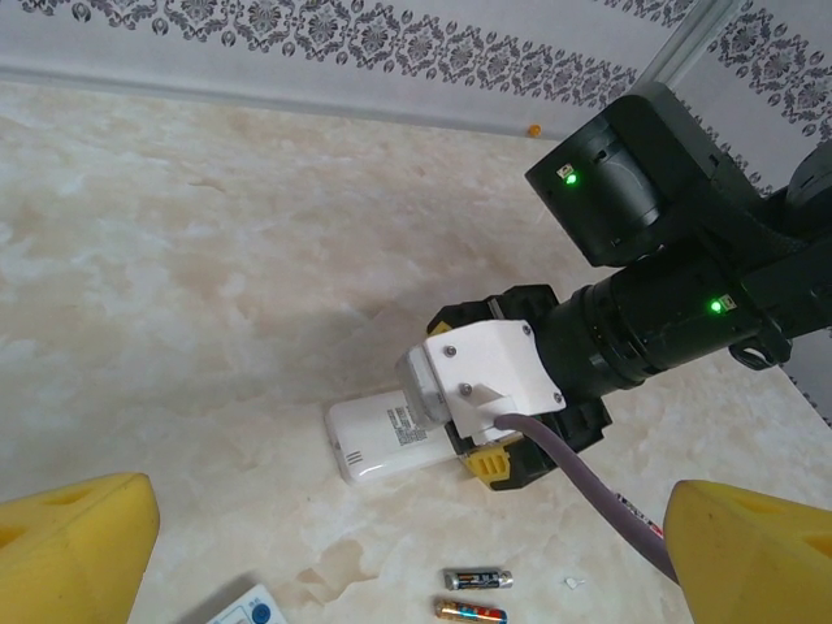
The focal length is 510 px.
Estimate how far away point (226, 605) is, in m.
0.25
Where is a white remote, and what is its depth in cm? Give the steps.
Position in the image: (372, 443)
Opposite edges: (378, 394), (402, 472)
Span in the image = sqrt((402 - 378)^2 + (472 - 394)^2) = 82 px
Physical span ≈ 5.3 cm
Depth = focal length * physical span / span in the image = 510 * 5.3 / 82 = 33.0 cm
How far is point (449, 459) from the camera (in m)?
0.35
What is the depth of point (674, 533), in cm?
9.3
